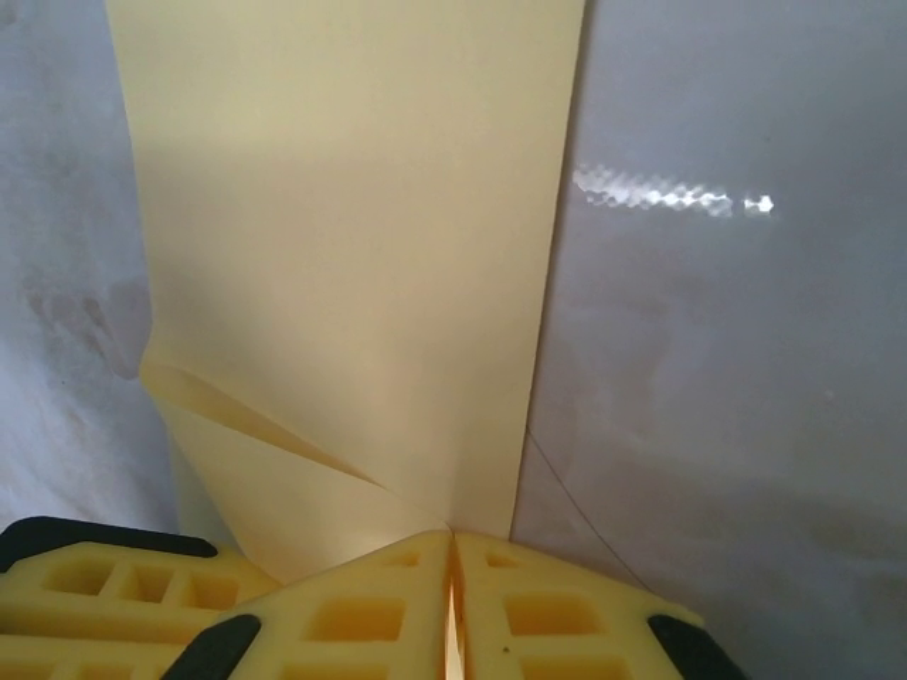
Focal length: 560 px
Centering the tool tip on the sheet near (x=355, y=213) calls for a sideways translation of 1.6 centimeters to the left.
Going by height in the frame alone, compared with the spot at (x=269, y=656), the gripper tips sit higher.
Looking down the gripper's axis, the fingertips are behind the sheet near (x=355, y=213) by 1.7 centimeters.
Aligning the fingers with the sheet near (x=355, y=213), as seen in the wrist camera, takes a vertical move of 5.4 centimeters up.
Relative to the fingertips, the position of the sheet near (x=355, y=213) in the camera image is higher.
